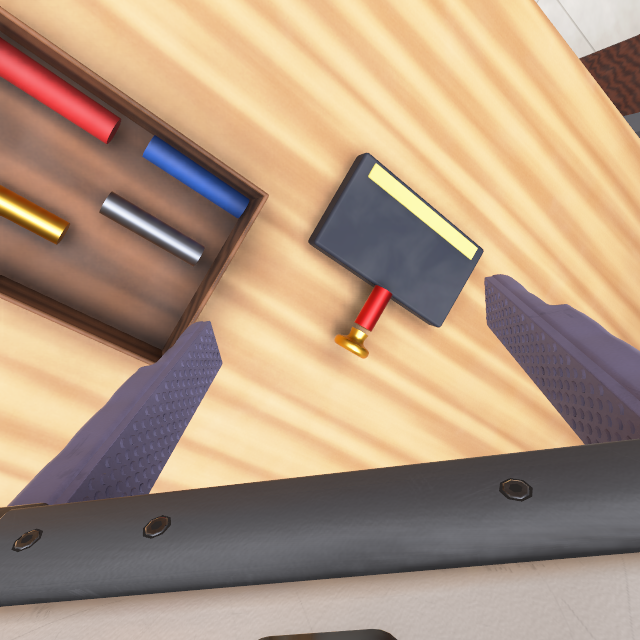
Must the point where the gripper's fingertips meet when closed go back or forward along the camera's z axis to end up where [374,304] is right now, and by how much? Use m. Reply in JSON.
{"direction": "forward", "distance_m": 0.132}

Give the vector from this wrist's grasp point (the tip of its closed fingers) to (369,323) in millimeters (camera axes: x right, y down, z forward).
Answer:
(26, 2, 132)

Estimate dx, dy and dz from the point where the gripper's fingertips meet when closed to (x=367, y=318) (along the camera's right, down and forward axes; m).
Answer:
(0.024, -0.002, 0.131)

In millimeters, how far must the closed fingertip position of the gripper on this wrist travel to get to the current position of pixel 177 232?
146

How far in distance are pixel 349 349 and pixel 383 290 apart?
0.176ft

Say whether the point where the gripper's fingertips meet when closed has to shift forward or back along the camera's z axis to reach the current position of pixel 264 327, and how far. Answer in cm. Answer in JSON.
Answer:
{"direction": "forward", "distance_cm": 13.0}

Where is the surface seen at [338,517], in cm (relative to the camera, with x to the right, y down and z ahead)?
(0.3, 3.1, 6.8)

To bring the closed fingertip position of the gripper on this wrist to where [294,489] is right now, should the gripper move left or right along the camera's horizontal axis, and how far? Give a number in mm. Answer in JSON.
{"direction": "left", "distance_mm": 17}

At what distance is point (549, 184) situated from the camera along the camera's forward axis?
41.5cm

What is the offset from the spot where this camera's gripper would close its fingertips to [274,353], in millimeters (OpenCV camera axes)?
(-49, 25, 137)

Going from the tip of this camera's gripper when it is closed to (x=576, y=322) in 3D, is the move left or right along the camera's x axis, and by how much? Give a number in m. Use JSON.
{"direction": "right", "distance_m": 0.068}

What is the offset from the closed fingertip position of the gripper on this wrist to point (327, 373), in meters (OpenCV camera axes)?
(-0.006, 0.044, 0.158)

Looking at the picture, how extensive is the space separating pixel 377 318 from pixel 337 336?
0.035 metres

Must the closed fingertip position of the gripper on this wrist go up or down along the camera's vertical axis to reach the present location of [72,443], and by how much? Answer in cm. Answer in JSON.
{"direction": "down", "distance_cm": 3.4}

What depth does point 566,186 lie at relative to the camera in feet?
1.390

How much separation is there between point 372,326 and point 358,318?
13 millimetres

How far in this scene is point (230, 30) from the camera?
29.0cm

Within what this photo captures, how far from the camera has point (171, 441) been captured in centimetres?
15.5

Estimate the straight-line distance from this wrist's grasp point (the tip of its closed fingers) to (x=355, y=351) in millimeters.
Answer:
127

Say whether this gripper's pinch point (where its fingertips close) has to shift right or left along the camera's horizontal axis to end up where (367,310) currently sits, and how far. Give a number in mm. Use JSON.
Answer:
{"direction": "right", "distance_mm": 25}
